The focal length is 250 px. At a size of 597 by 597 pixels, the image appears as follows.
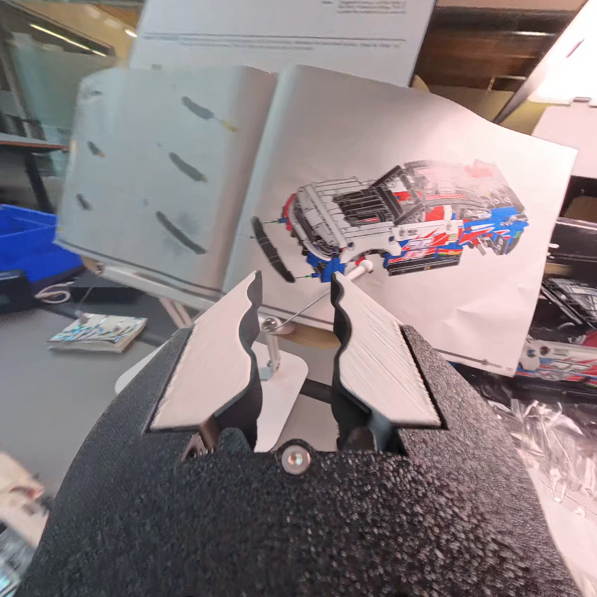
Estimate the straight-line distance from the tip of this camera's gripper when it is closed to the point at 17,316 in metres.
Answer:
0.534

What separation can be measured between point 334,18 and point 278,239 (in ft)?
0.632

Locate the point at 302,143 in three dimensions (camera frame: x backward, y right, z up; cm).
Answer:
(-18.7, 0.3, 11.6)

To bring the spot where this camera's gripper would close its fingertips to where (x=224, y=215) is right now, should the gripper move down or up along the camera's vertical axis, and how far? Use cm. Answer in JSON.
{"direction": "up", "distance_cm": 5.6}

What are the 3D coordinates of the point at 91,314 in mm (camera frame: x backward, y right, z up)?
(-424, -351, -28)

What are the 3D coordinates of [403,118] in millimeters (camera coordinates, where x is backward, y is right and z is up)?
(-180, 76, 130)

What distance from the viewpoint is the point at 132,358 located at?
367 mm

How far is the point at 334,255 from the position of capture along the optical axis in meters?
0.199

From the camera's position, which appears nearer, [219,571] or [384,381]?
[219,571]

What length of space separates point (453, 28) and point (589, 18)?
399.2 cm

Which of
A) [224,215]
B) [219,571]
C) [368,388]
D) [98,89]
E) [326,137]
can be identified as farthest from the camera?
[98,89]

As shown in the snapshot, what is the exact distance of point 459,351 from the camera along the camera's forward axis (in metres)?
0.206

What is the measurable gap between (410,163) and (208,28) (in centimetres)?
23.7

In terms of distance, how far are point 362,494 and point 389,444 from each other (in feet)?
0.068

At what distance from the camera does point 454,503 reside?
0.150 feet

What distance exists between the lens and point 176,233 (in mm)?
228

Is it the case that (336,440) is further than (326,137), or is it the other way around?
(336,440)

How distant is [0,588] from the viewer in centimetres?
13.2

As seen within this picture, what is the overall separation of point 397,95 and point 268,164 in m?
0.103

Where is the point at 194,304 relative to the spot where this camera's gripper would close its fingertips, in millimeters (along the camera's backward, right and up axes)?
(-67, -91, -20)

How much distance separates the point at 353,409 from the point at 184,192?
23.3cm

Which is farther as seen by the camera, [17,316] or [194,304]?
[17,316]

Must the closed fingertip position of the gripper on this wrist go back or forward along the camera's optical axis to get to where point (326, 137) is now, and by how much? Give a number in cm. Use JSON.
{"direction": "forward", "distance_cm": 3.2}

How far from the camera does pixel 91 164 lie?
0.876ft

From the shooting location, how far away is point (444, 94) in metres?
3.203

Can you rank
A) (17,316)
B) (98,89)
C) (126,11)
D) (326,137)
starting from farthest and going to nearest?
(126,11) → (17,316) → (98,89) → (326,137)

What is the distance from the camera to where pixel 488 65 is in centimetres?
297.1
